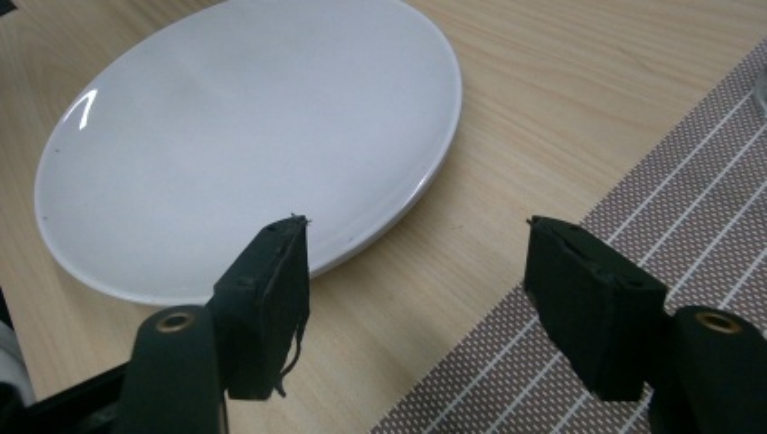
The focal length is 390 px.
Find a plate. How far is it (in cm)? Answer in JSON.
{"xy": [245, 154], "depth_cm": 19.4}
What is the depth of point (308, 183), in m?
0.178
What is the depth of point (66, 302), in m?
0.170
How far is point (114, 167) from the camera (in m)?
0.195
